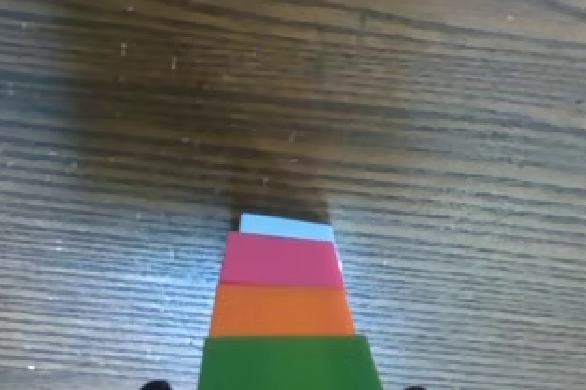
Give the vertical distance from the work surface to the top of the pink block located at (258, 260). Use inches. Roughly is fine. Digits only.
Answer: 2
